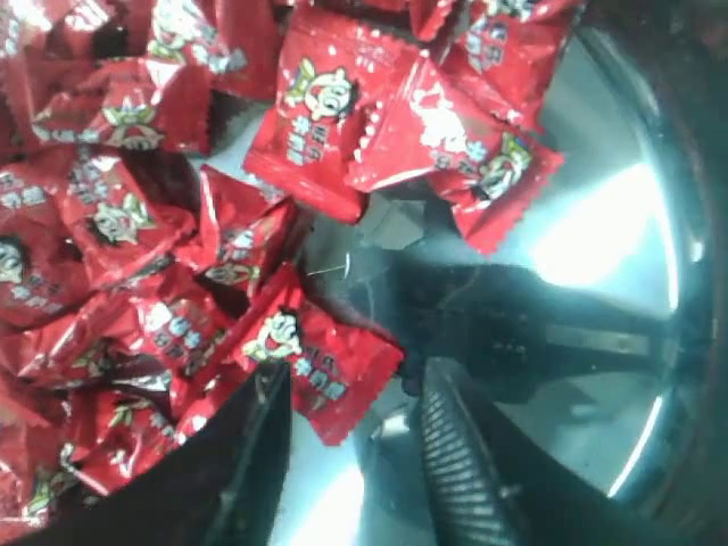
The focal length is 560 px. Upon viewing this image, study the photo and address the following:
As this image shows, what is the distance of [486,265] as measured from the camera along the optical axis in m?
0.134

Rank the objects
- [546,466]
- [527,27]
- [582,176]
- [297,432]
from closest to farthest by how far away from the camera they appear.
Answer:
[546,466], [527,27], [582,176], [297,432]

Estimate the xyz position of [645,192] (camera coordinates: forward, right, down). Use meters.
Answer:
(0.125, 0.062, -0.013)

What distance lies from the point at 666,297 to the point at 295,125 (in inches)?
3.60

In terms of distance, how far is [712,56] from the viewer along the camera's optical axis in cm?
10.3

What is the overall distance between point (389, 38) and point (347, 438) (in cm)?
9.8

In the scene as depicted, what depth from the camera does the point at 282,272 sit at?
0.133 metres

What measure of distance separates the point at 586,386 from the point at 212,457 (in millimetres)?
93

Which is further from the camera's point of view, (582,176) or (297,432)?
(297,432)

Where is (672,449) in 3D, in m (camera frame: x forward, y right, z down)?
(0.128, 0.070, 0.045)

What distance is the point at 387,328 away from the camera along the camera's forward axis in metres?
0.140

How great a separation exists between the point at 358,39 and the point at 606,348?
0.090 meters

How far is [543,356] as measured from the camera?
13.4 cm

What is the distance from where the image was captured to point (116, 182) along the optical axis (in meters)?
0.129

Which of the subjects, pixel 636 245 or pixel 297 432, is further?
pixel 297 432

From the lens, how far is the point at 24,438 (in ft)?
0.451

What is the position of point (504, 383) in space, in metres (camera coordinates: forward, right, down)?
(0.137, 0.034, 0.033)

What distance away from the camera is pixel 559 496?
0.070m

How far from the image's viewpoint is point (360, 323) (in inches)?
5.51

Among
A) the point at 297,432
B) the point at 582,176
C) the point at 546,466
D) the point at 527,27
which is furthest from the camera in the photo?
the point at 297,432

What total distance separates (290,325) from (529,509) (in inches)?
2.86

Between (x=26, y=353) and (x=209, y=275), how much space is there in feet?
0.165

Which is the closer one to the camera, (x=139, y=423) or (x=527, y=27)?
(x=527, y=27)
